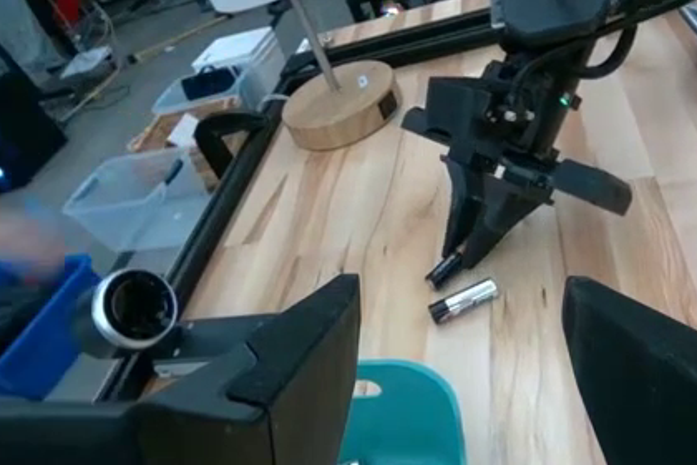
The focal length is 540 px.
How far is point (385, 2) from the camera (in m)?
2.224
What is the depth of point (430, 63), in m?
0.683
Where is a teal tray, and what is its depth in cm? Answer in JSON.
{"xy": [404, 440], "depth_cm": 29.5}
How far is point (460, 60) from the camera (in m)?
0.663
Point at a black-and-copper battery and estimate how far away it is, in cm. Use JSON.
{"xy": [448, 308], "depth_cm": 37.5}
